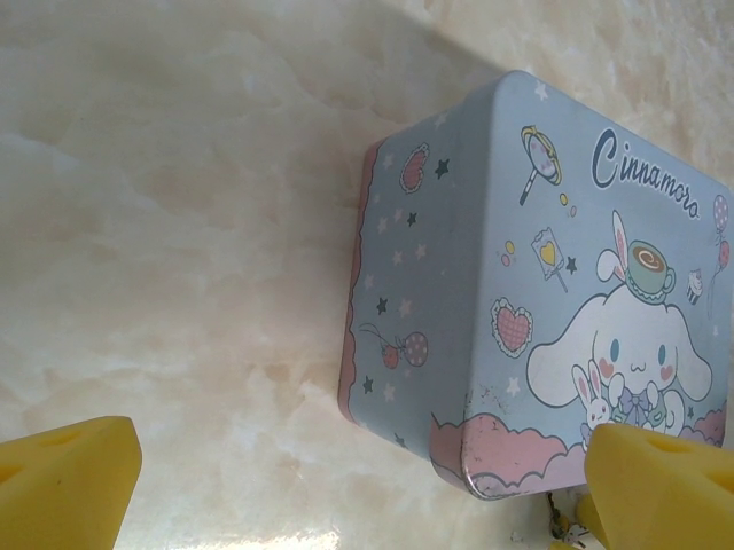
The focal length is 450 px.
<question>Relative to the gripper, how far over to the left or right is the light blue cartoon tin box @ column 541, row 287? I need it in mm.</question>
<answer>About 56 mm right.</answer>
<question>How far away does the light blue cartoon tin box sit from the point where this was shot? I need it in mm.</question>
<answer>I'd estimate 140 mm.</answer>
<question>My hand camera: how far up or down to the light blue cartoon tin box from my aim? I need it in mm.</question>
<answer>Just 8 mm up.</answer>
